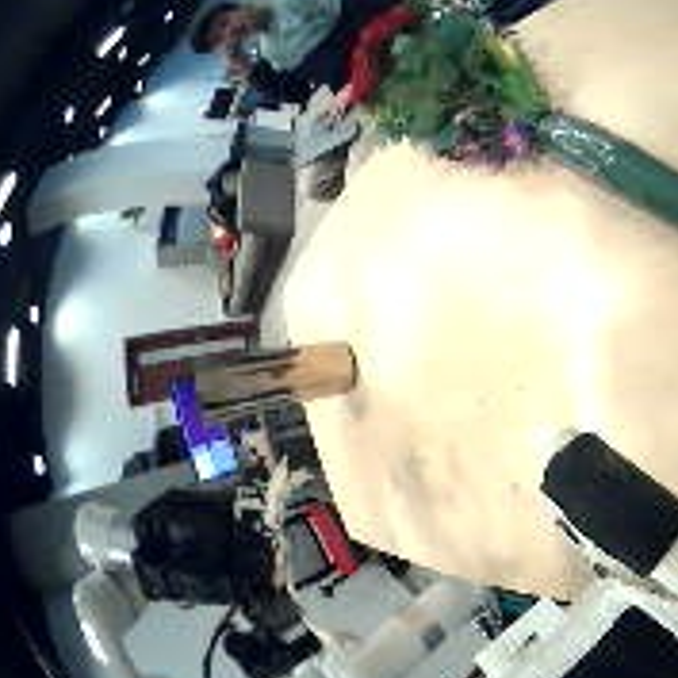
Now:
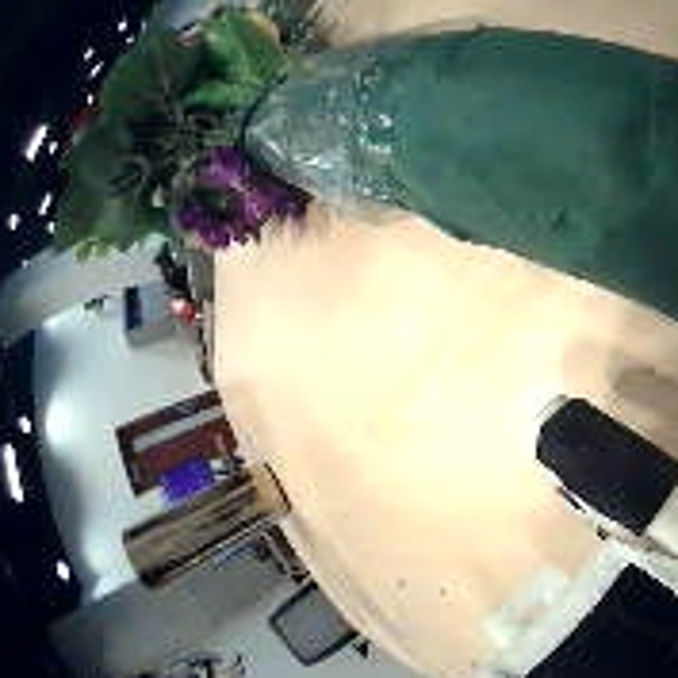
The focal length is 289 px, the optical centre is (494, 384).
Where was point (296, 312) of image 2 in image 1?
[475, 213]
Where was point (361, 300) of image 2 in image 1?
[539, 211]
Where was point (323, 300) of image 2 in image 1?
[507, 209]
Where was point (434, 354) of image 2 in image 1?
[577, 236]
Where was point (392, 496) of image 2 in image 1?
[517, 317]
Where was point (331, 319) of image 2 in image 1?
[511, 218]
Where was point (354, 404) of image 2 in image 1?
[511, 262]
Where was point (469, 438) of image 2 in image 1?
[584, 271]
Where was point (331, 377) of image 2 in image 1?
[496, 249]
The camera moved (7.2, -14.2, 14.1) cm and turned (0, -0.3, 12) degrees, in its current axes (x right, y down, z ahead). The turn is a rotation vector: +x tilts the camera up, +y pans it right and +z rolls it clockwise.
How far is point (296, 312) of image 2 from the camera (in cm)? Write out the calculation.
Match in image 1: (475, 213)
Lens distortion: too large to triangulate
Depth by eye ≈ 16.9 cm
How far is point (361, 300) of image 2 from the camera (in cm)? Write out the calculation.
Match in image 1: (539, 211)
Lens distortion: too large to triangulate
Depth by eye ≈ 12.6 cm
